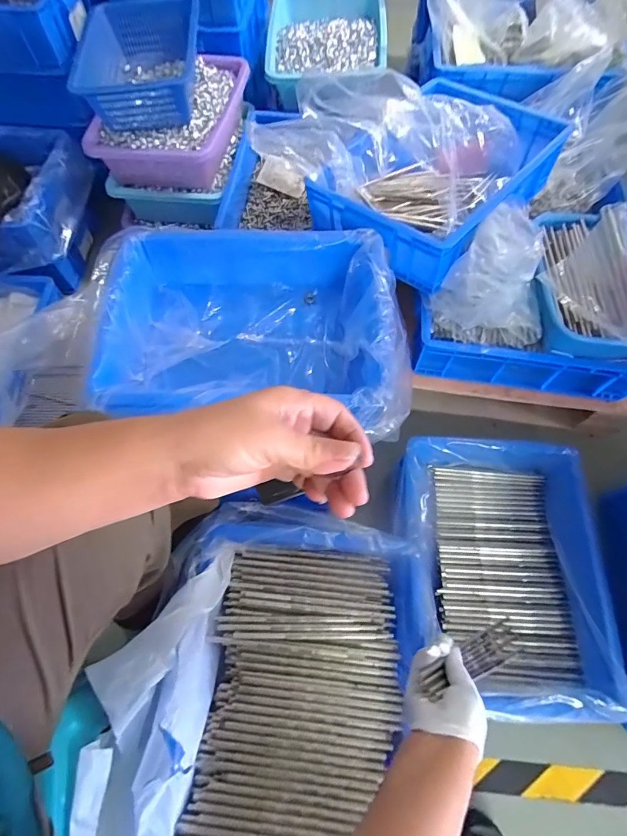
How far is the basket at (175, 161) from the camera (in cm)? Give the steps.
Opposite edges: (88, 126), (239, 125)
Physical size ~ 34.1 cm
Size in the image = sqrt((239 - 88)**2 + (126 - 125)**2) = 151 px
Focal length ~ 400 px
Distance = focal length * physical size / size in the image = 400 * 34.1 / 151 = 90.3 cm
